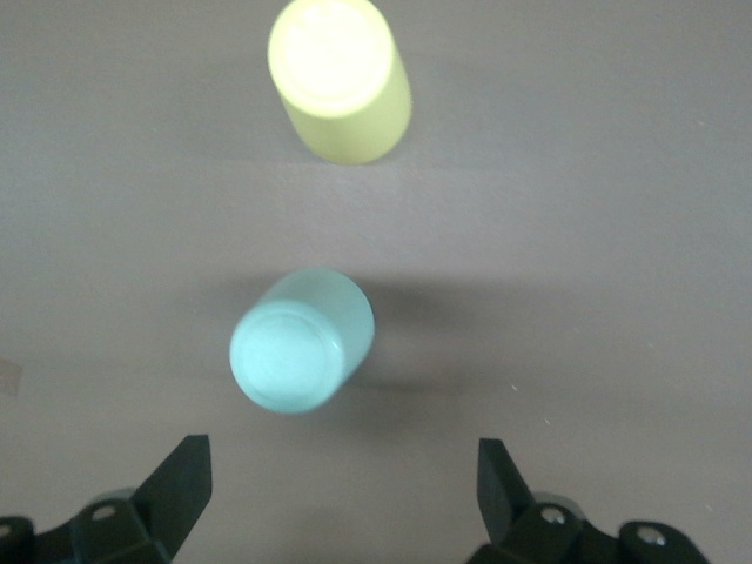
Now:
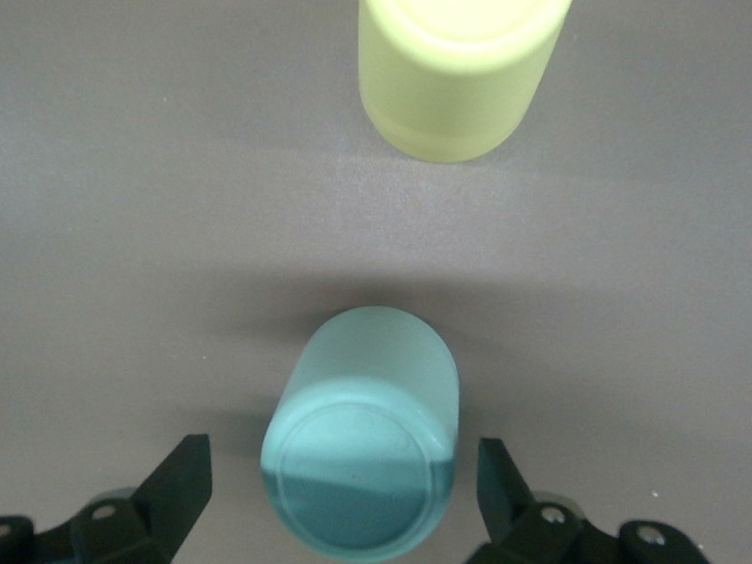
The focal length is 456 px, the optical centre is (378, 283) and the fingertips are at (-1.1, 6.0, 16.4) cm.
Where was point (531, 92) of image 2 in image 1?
[400, 115]
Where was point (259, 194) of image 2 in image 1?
[225, 194]
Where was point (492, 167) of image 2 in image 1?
[385, 165]
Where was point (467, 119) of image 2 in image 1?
[352, 141]
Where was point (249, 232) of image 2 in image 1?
[220, 221]
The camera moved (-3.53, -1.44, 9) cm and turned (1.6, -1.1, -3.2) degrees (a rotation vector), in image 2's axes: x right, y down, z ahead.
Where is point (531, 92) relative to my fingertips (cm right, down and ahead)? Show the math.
Match in image 1: (400, 115)
Lens distortion: small
Without the rotation = (400, 115) rotated by (-1.6, 1.1, 3.2) degrees = (417, 131)
Disparity in x = 417 − 531 = -114 px
Pixels from centre = 417 − 378 = 39 px
Depth = (focal length × move right − pixels from centre × move ahead) / disparity = (456 × (-3.53) − 39 × 9) / (-114) = (-1609.68 − 351) / (-114) = -1960.68 / (-114) = 17.2 cm
Right of the camera = (x − centre x) × depth / focal length = (531 − 378) × 17.2 / 456 = 5.8 cm
Down from the camera = (y − centre y) × depth / focal length = (92 − 283) × 17.2 / 456 = -7.2 cm
From the fingertips = (right, down, depth) − fingertips = (5.8, -7.2, 17.2) − (-1.1, 6.0, 16.4) = (6.9, -13.2, 0.8) cm
Would the fingertips close on that exact spot? no
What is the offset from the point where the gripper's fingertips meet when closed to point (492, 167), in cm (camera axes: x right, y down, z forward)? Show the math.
Match in image 1: (385, 165)
Lens distortion: small
Without the rotation = (385, 165) rotated by (-1.6, 1.1, 3.2) degrees = (400, 179)
Disparity in x = 400 − 492 = -92 px
Pixels from centre = 400 − 378 = 22 px
Depth = (focal length × move right − pixels from centre × move ahead) / disparity = (456 × (-3.53) − 22 × 9) / (-92) = (-1609.68 − 198) / (-92) = -1807.68 / (-92) = 19.6 cm
Right of the camera = (x − centre x) × depth / focal length = (492 − 378) × 19.6 / 456 = 4.9 cm
Down from the camera = (y − centre y) × depth / focal length = (167 − 283) × 19.6 / 456 = -5.0 cm
From the fingertips = (right, down, depth) − fingertips = (4.9, -5.0, 19.6) − (-1.1, 6.0, 16.4) = (6.0, -11.0, 3.2) cm
Would the fingertips close on that exact spot? no
